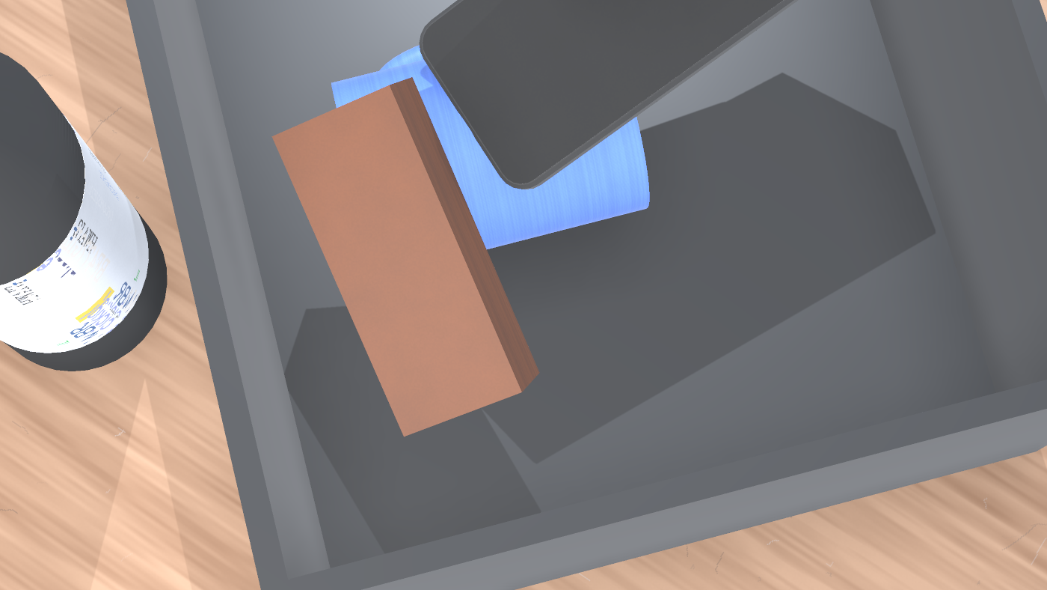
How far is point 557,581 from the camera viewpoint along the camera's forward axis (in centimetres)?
77.8

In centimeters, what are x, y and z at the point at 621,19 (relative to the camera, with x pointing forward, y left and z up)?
(71.0, -3.6, 10.2)

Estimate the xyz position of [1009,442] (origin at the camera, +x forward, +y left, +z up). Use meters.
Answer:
(0.709, -0.180, -0.054)

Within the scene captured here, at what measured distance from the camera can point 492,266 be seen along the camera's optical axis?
72.0 centimetres

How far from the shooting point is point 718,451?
0.79 meters

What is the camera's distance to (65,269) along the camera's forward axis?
67.5 cm

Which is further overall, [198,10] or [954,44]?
[198,10]

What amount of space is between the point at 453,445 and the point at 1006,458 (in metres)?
0.23

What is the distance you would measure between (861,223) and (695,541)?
151 millimetres

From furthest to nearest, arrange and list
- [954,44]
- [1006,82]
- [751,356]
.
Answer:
[751,356] > [954,44] > [1006,82]

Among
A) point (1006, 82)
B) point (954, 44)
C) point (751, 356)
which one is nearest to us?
point (1006, 82)

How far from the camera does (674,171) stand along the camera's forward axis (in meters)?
0.81

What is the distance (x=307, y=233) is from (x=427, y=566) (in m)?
0.23

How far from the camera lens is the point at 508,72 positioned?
72.3 centimetres

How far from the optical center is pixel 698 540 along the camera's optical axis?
777 millimetres

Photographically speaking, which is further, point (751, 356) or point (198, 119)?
point (751, 356)

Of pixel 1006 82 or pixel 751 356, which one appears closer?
pixel 1006 82

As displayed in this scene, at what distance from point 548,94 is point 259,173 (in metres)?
0.16

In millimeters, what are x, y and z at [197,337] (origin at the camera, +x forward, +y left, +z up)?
(802, 136, -18)

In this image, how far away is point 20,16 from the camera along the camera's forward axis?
0.83 m

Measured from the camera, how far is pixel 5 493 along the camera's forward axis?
0.79 m

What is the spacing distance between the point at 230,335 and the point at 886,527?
299 mm

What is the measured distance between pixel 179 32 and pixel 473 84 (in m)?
0.11
